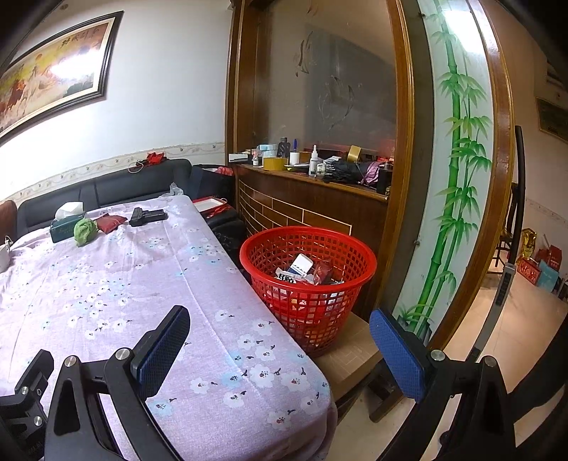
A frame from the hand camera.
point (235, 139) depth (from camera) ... 53.4 inches.
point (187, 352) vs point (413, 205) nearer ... Point (187, 352).
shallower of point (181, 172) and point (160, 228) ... Point (160, 228).
